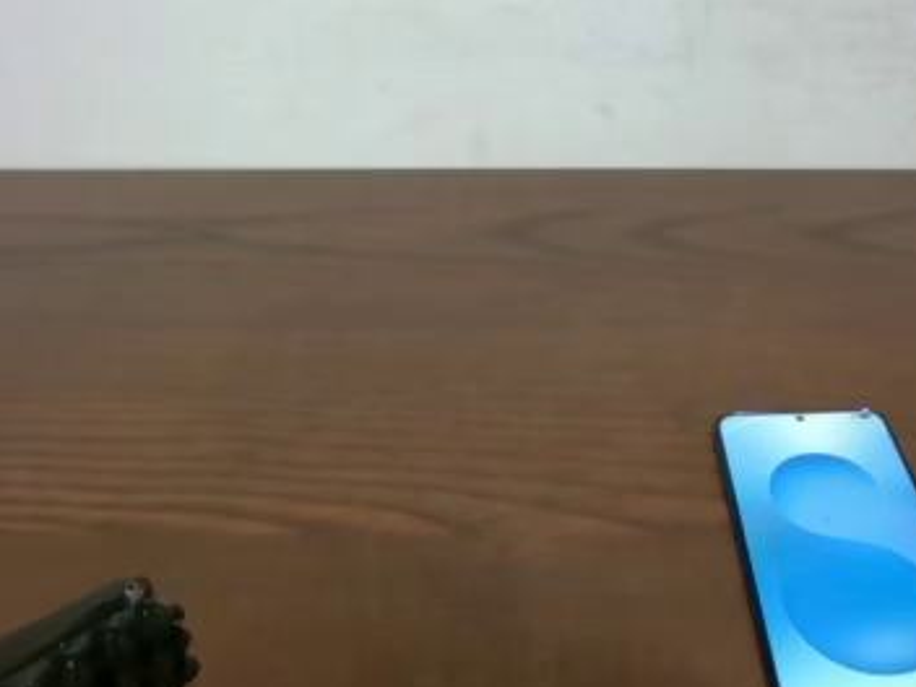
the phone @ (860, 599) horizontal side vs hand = right
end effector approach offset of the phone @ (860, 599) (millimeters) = 148
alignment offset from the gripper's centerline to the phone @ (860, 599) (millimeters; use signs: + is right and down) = (93, 133)
